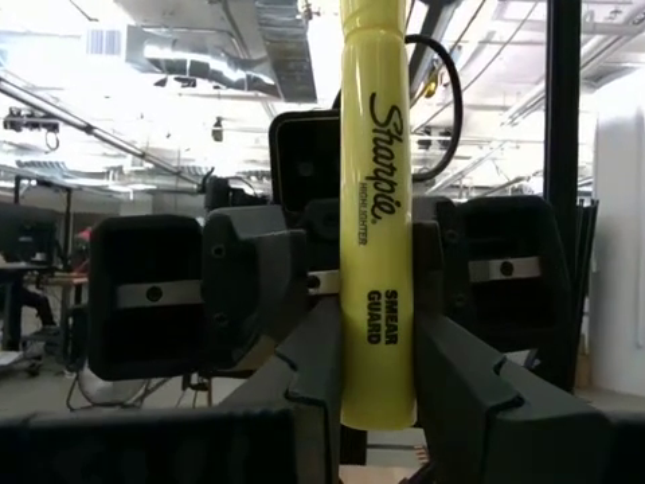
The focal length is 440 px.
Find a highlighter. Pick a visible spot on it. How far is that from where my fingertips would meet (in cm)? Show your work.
Where the fingertips would meet: pixel (382, 322), depth ≈ 11.0 cm
Highlighter: pixel (375, 217), depth ≈ 9.9 cm
Forward = object depth - fingertip depth = 9.9 - 11.0 = -1.1 cm
Right of the fingertips ≈ -0.3 cm
Down from the fingertips ≈ -2.6 cm
Straight-line distance = √(forward² + right² + down²) = √((-1.1)² + (-0.3)² + (-2.6)²) = 2.8 cm
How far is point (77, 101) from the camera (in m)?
4.448
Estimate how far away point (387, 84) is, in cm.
10.2
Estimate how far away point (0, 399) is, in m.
3.089
